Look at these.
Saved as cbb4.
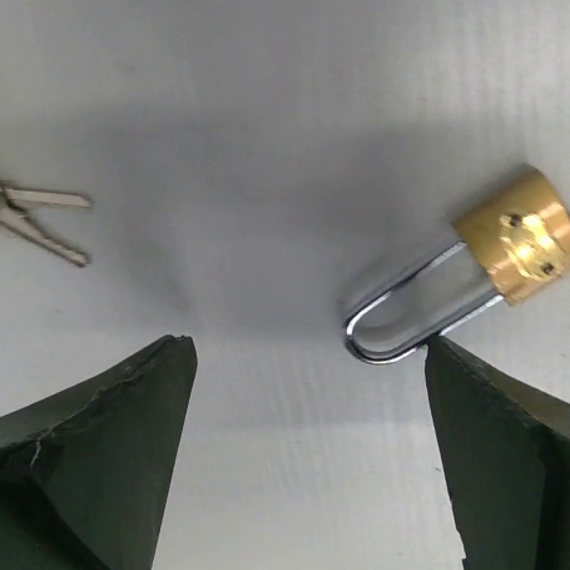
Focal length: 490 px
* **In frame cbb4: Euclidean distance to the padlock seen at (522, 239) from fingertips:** 0.068 m.
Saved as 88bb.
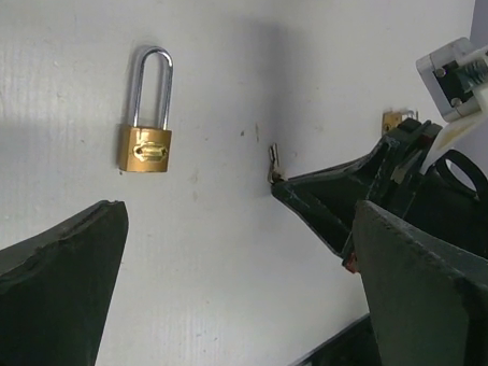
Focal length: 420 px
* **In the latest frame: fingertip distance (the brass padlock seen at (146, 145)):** 0.110 m.
